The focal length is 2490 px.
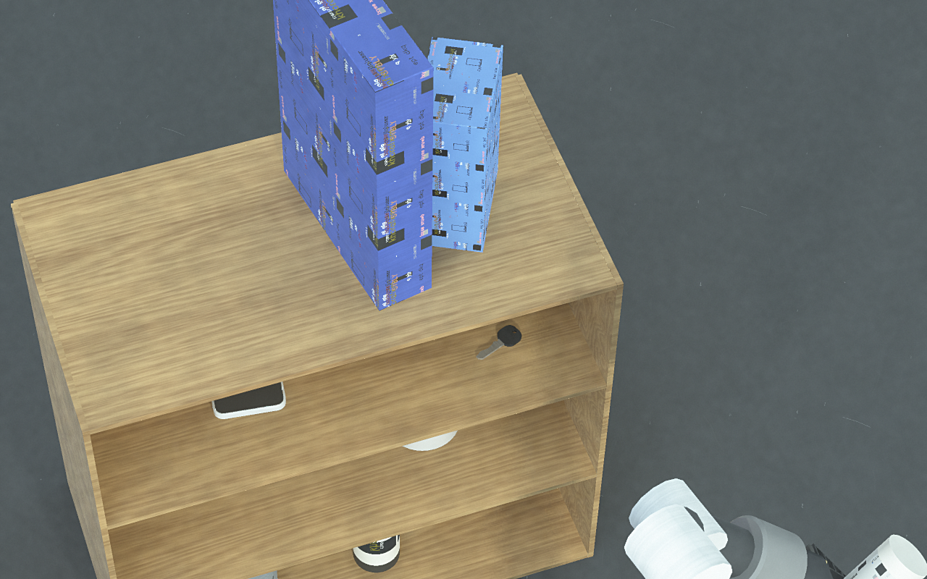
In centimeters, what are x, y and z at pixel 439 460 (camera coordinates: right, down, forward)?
(-2.4, 17.3, 252.1)

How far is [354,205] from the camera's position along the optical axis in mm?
2179

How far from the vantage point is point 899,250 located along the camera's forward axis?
9.519ft

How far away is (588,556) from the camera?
8.675 feet

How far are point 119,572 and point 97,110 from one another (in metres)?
0.765

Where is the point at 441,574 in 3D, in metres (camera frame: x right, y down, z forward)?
(-0.023, 0.300, 2.623)

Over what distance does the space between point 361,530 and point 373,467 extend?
0.249ft

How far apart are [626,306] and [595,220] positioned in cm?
12.9

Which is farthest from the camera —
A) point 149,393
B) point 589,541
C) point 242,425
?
point 589,541

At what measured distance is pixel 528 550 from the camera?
2642 millimetres

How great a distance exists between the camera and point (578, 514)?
8.648 ft

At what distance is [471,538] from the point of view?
2.650m

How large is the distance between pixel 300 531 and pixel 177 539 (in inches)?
4.81

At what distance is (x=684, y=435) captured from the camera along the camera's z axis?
2.741 m

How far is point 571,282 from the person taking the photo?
226.4 centimetres

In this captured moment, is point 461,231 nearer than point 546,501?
Yes

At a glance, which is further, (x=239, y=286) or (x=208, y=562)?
(x=208, y=562)
